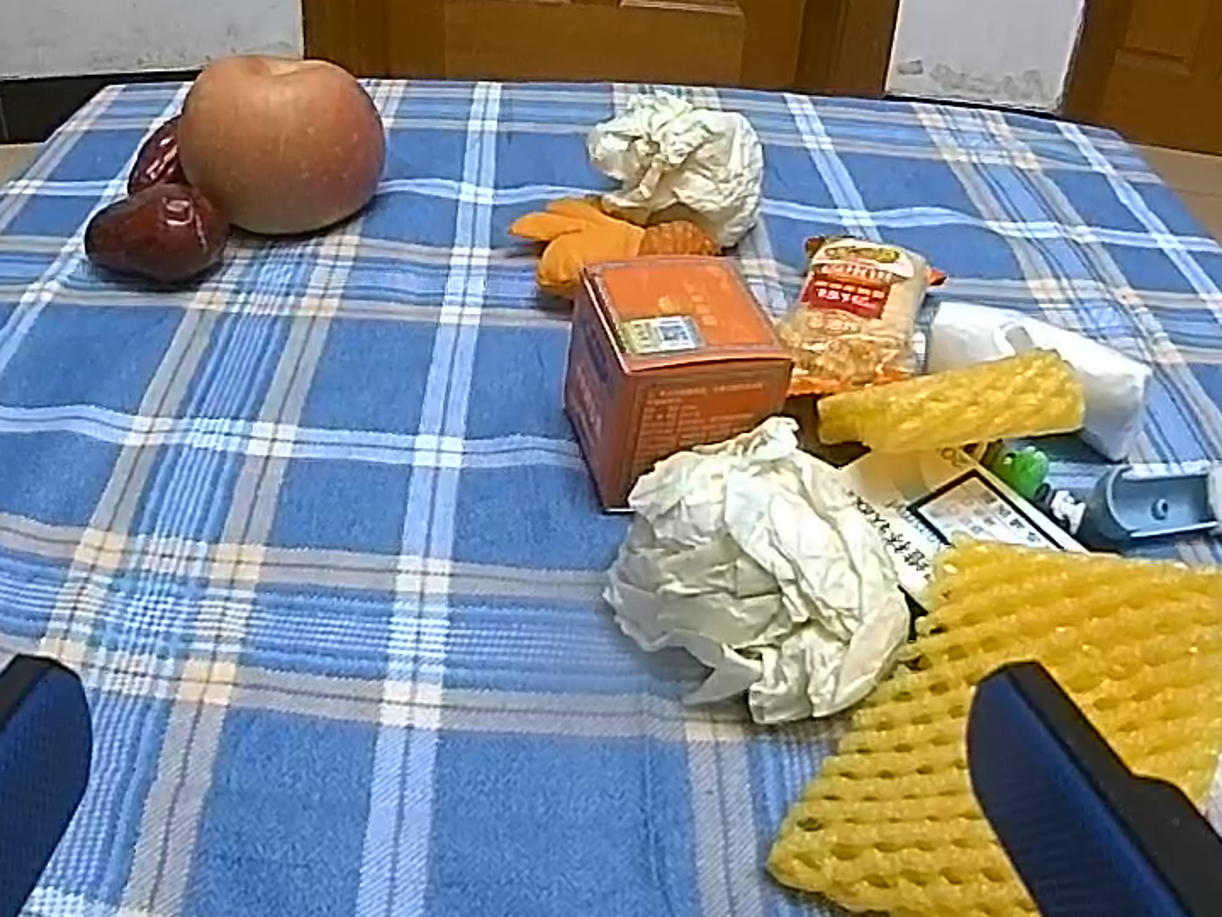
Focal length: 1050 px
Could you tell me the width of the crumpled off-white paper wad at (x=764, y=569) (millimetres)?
66 mm.
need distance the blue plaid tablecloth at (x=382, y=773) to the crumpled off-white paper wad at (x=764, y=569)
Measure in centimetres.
8.9 cm.
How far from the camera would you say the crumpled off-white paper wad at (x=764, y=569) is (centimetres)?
20.4 cm.
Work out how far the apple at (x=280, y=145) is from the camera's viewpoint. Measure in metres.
0.347 m.
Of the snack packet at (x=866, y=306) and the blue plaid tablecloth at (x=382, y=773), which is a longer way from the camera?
The snack packet.
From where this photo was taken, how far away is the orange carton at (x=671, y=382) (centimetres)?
24.2 cm.
